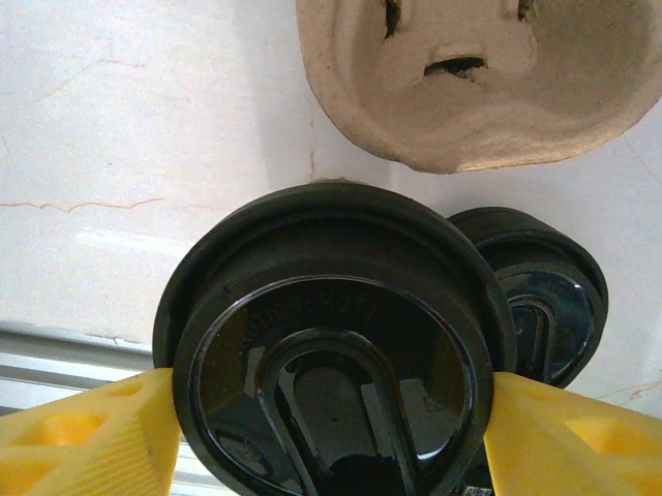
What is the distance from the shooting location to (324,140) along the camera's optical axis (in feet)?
0.633

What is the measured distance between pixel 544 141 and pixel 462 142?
23 mm

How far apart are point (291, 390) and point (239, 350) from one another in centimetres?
1.4

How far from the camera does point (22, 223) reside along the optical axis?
0.204 metres

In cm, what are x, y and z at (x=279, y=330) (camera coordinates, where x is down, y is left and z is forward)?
(1.7, 1.0, 8.2)

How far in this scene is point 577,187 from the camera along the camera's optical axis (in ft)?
0.662

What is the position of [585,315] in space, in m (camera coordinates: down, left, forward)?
(0.029, -0.111, 0.174)

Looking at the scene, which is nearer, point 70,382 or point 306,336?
point 306,336

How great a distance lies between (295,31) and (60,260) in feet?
0.543

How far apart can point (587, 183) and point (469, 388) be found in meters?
0.164

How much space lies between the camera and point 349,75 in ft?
0.359

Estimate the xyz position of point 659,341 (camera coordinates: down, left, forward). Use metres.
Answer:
(0.054, -0.190, 0.231)

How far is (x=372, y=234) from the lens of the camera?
86 mm

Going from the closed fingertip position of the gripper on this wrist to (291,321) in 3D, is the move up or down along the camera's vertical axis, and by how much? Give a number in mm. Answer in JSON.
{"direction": "up", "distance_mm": 19}

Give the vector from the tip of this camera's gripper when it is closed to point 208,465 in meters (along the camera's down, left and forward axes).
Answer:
(0.017, 0.030, 0.001)

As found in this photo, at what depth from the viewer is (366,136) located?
11.5 centimetres

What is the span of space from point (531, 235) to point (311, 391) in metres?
0.130

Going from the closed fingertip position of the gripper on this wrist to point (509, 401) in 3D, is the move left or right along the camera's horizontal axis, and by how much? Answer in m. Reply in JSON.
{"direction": "right", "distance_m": 0.034}

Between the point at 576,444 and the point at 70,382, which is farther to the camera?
the point at 70,382

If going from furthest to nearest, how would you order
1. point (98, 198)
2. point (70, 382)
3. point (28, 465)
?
point (70, 382), point (98, 198), point (28, 465)

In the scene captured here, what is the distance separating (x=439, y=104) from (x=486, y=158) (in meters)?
0.023

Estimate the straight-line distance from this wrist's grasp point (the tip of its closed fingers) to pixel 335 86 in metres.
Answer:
0.079

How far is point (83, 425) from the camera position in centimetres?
7.2

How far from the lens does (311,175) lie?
7.82 inches

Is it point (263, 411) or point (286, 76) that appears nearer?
point (263, 411)

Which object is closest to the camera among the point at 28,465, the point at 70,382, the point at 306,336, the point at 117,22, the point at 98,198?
the point at 28,465

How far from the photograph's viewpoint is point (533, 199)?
0.668 feet
